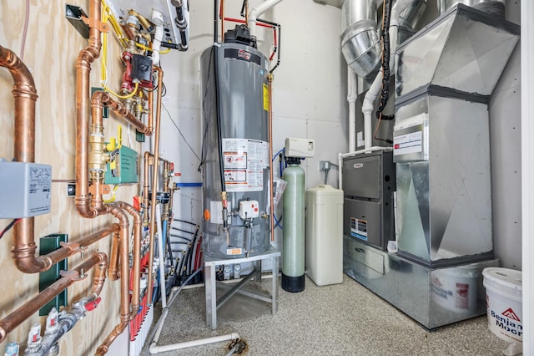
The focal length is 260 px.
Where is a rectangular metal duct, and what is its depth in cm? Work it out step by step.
Position in the image: (448, 134)
Endpoints: (435, 265), (458, 4)
Apparent size = √((458 − 435)² + (265 − 4)²) = 262 px
Real size ≈ 154.2 cm
Distance = focal length × real size / apparent size = 260 × 154.2 / 262 = 153.0 cm
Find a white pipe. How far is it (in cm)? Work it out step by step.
Position in the image: (160, 254)
Endpoints: (155, 162), (163, 307)
Apparent size = √((163 − 155)² + (307 − 162)²) = 145 px
Real size ≈ 85.7 cm
Distance = focal length × real size / apparent size = 260 × 85.7 / 145 = 153.7 cm
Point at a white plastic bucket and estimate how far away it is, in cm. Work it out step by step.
Position in the image: (504, 302)
Endpoints: (499, 267), (510, 342)
Apparent size = √((510 − 499)² + (342 − 267)²) = 76 px
Real size ≈ 39.9 cm
Distance = focal length × real size / apparent size = 260 × 39.9 / 76 = 136.5 cm
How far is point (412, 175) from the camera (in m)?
1.603
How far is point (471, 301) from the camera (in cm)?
156.7
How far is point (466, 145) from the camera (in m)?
1.584
